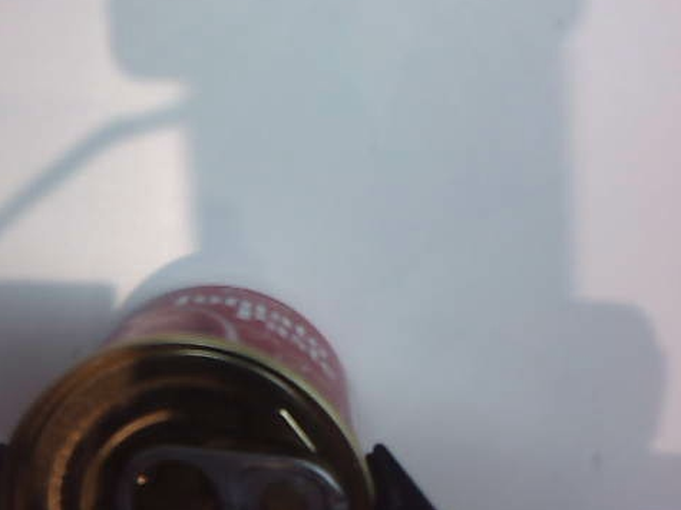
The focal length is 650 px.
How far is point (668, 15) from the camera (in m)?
0.117
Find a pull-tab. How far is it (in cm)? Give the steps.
Position in the image: (195, 504)
Endpoints: (118, 504), (347, 504)
Size in pixels = 347 - 118 = 229 px
Actual size: about 3.3 cm
Distance from the camera = focal length * actual size / size in pixels = 650 * 3.3 / 229 = 9.4 cm
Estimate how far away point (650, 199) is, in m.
0.122
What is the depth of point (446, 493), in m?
0.132
